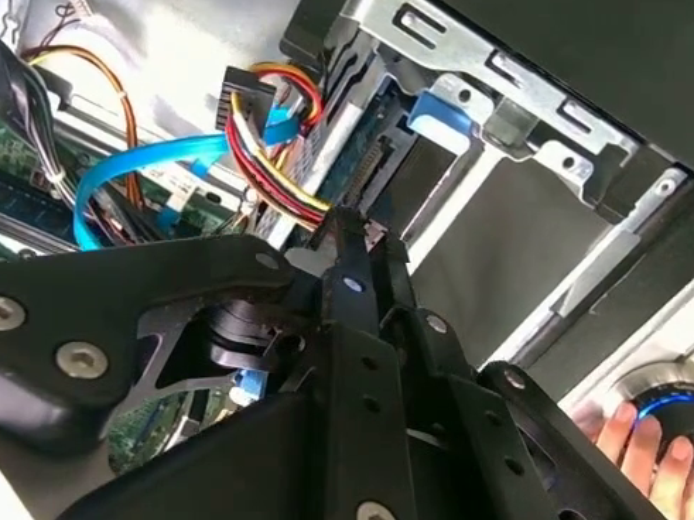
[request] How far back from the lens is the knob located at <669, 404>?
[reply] 15.5 inches
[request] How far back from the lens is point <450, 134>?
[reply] 5.8 inches
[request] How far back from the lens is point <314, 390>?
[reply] 3.4 inches
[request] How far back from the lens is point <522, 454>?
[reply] 3.5 inches
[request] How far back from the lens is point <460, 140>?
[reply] 5.9 inches
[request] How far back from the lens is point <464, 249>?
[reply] 11.0 inches
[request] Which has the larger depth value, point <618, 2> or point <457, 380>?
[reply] point <618, 2>
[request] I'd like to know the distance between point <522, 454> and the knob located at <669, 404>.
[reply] 14.6 inches
